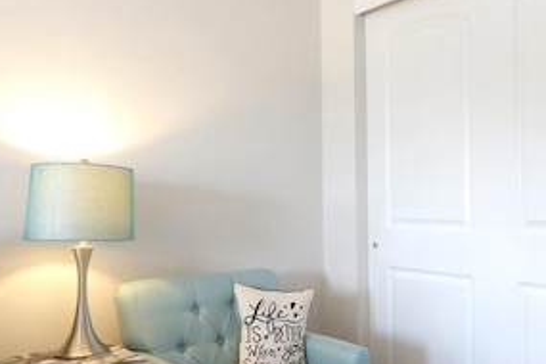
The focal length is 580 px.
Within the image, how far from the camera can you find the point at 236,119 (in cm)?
279

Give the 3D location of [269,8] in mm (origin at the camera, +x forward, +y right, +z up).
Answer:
(2924, 4, 843)

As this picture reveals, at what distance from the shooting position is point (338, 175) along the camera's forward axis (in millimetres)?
2963

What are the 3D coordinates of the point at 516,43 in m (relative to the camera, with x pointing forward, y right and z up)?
(2.09, 0.92, 0.53)

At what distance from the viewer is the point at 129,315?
2.20 metres

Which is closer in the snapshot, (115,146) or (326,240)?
(115,146)

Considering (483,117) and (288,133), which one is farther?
(288,133)

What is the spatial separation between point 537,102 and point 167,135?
153 cm

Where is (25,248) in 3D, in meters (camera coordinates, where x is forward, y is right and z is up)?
(2.29, -0.88, -0.25)

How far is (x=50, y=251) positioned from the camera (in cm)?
233

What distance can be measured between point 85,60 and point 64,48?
0.08 meters

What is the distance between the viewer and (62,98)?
7.84ft

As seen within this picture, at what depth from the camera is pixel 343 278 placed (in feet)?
9.53

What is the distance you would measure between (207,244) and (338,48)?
1184 mm

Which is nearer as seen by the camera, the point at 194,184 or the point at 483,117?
the point at 483,117

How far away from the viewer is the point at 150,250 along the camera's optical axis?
99.8 inches

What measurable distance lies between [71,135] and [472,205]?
1606 mm

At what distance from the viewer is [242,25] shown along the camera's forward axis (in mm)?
2838

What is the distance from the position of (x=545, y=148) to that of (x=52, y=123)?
184cm

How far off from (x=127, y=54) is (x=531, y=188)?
171 cm

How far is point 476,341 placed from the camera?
2275 millimetres
